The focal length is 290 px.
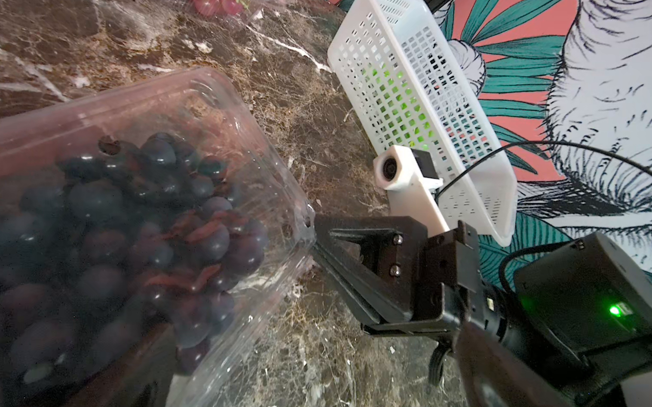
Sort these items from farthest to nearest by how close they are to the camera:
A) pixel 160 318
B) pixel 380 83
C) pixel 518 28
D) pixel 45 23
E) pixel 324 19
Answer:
1. pixel 518 28
2. pixel 324 19
3. pixel 380 83
4. pixel 45 23
5. pixel 160 318

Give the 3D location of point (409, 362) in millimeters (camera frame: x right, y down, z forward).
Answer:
(86, 153, 324)

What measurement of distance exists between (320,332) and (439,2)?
0.649 metres

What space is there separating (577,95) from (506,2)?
205mm

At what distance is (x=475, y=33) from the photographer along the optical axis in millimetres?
567

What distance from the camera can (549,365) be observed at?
0.211 m

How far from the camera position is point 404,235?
0.194 metres

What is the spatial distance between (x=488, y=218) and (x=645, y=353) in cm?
15.0

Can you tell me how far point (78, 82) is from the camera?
0.170m

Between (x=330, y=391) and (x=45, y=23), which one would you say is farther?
(x=330, y=391)

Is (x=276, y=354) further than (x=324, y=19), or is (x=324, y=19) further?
(x=324, y=19)

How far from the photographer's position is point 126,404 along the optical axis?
0.248ft

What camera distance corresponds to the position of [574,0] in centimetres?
47.0

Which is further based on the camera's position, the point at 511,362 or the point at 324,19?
the point at 324,19

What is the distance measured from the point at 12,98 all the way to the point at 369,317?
237 mm

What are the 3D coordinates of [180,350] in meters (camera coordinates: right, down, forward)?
(-0.053, 0.050, 0.109)

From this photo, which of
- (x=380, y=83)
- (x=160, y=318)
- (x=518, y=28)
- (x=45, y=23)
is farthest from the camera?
(x=518, y=28)

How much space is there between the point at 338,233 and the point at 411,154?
9.7 centimetres

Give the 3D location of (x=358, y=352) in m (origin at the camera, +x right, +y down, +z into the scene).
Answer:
(0.028, 0.124, 0.276)

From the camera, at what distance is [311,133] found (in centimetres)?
32.2

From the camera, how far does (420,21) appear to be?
0.489 metres

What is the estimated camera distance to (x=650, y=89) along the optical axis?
435mm

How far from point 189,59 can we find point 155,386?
0.763ft
